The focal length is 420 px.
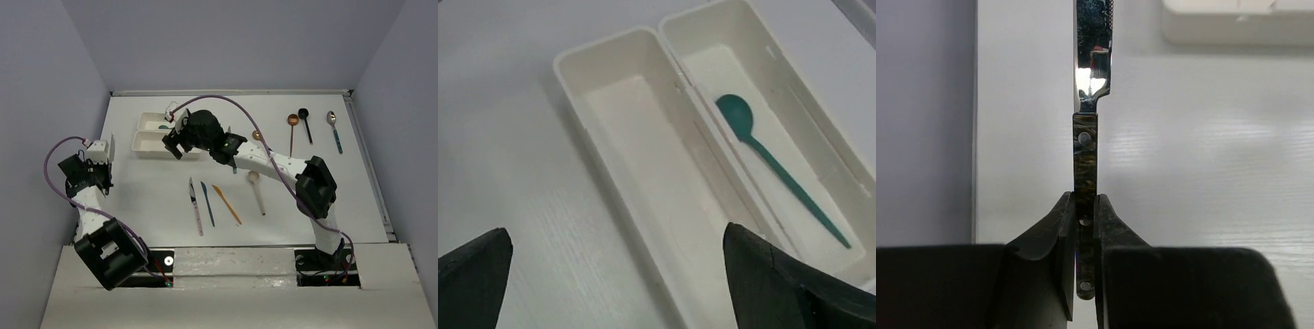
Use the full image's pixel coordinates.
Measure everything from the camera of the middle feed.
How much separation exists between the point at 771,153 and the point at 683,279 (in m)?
0.15

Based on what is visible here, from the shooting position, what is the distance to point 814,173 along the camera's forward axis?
39.2 cm

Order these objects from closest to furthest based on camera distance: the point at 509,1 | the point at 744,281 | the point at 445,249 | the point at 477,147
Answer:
the point at 744,281, the point at 445,249, the point at 477,147, the point at 509,1

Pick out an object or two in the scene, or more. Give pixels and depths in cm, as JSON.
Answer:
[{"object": "teal spoon", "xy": [778, 168], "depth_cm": 38.5}]

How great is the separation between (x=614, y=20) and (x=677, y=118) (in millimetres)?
137

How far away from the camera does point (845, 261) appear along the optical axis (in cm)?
36.4

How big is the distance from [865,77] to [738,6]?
0.16 meters

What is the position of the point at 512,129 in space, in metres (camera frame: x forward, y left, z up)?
(0.374, 0.131, 0.032)

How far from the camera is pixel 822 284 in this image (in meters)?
0.09

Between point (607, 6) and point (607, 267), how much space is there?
0.890 ft

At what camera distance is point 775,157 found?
1.297ft

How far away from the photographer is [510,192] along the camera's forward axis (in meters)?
0.35

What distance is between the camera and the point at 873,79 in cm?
45.1

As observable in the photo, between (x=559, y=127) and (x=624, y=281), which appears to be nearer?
(x=624, y=281)

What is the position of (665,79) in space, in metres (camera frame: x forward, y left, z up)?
(0.376, -0.008, 0.076)

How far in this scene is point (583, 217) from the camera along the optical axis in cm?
35.1

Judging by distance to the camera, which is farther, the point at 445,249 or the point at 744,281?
the point at 445,249

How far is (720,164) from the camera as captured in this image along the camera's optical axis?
0.34 meters
